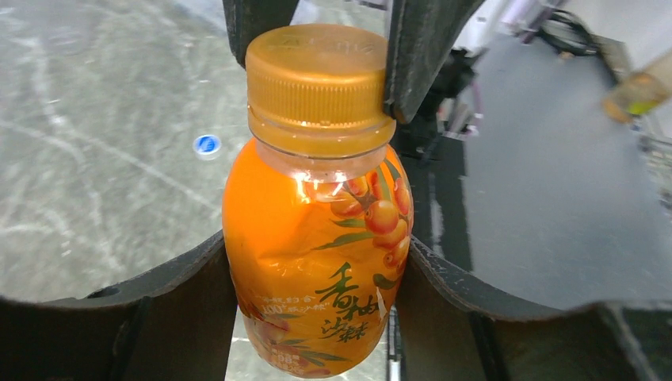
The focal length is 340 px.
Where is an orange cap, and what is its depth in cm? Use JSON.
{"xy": [314, 63], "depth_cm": 7.6}
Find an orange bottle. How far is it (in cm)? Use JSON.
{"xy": [318, 206], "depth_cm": 8.8}
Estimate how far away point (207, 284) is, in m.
0.101
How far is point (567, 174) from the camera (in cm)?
57.5
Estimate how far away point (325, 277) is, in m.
0.098
